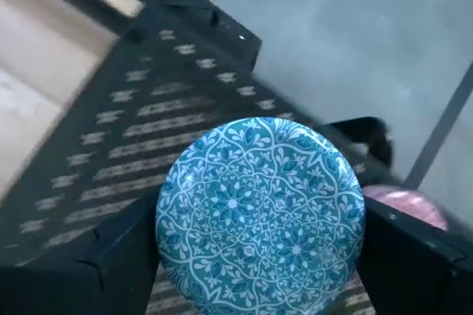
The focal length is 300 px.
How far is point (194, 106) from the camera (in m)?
0.20
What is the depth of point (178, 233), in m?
0.08
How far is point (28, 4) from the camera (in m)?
0.32
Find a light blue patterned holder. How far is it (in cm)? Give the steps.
Position in the image: (259, 215)
Edges: (156, 216), (364, 216)
Apparent size = 364 - 156 = 208 px
Real size ≈ 6.0 cm
Distance = focal length · real size / apparent size = 300 · 6.0 / 208 = 8.7 cm
